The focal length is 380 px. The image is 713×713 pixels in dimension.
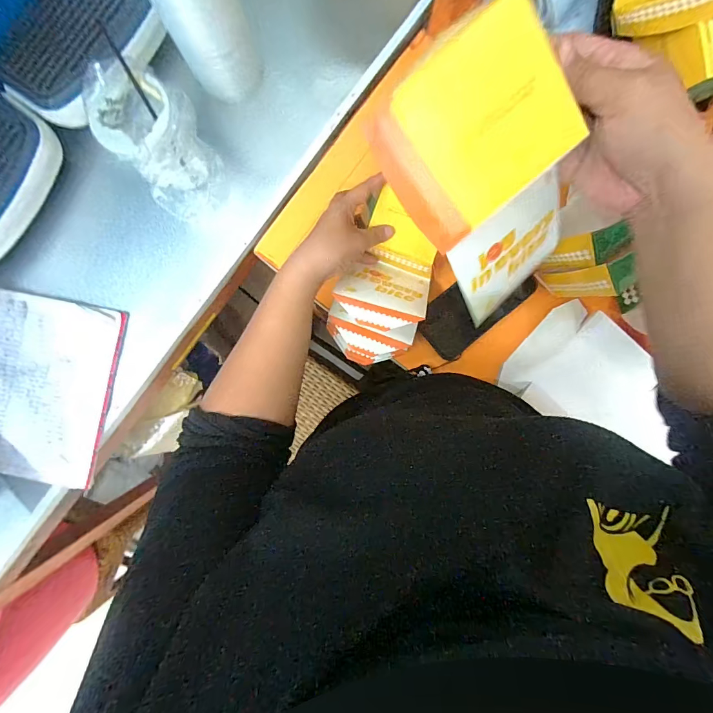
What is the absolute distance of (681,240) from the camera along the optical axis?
0.24 meters

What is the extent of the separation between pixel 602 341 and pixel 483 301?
0.27 m

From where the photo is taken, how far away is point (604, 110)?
224 millimetres

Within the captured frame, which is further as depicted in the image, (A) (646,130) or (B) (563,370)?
(B) (563,370)

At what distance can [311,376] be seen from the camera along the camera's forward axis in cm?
89.3

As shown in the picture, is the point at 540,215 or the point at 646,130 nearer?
the point at 646,130

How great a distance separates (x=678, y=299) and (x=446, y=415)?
21.5cm

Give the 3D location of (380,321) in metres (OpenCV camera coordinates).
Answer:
(0.027, -0.039, 0.412)

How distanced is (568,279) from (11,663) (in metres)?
1.12

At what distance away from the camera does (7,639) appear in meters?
0.67

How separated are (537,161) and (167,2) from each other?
0.43 metres

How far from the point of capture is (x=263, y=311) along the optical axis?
38.4 cm

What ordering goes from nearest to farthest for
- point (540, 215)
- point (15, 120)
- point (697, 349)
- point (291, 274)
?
point (697, 349)
point (540, 215)
point (291, 274)
point (15, 120)

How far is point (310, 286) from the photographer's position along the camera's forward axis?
39.9 centimetres

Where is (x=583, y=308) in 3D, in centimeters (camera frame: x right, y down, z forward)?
(31.9, -6.7, 52.5)

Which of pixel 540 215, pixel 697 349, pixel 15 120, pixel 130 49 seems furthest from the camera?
pixel 15 120

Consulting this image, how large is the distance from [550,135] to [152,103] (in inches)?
16.57

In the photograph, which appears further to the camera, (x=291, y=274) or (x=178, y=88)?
(x=178, y=88)

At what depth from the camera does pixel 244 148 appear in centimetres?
52.0

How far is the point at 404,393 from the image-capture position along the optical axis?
42.7cm

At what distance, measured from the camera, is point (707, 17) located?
380 mm

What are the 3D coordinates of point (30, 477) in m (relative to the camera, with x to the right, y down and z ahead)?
(-0.454, 0.169, 0.532)

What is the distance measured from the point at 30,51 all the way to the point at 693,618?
0.78 metres
